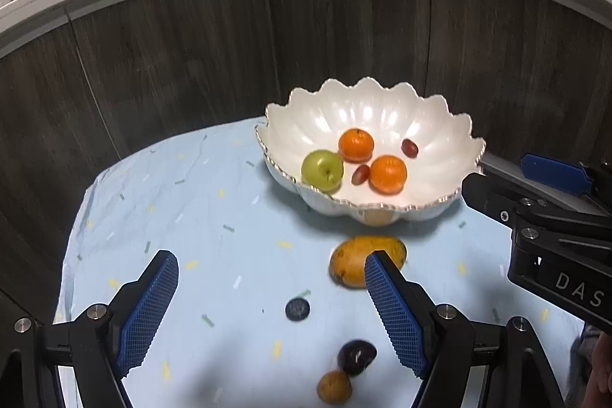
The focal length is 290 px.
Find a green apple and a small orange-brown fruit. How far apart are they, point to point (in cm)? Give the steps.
Green apple: at (322, 170), depth ≈ 31.0 cm
Small orange-brown fruit: at (334, 387), depth ≈ 15.8 cm
Gap in the image plane ≈ 15.5 cm
Depth gap = 31.0 − 15.8 = 15.2 cm
Straight-line distance = √(gap in the image plane² + depth gap²) = √(15.5² + 15.2²) = 21.7 cm
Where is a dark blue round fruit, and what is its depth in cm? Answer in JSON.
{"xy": [297, 310], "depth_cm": 22.5}
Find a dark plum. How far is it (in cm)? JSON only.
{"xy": [356, 356], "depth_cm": 17.4}
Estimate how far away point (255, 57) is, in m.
0.65
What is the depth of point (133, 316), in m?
0.07
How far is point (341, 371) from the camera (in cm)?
17.3
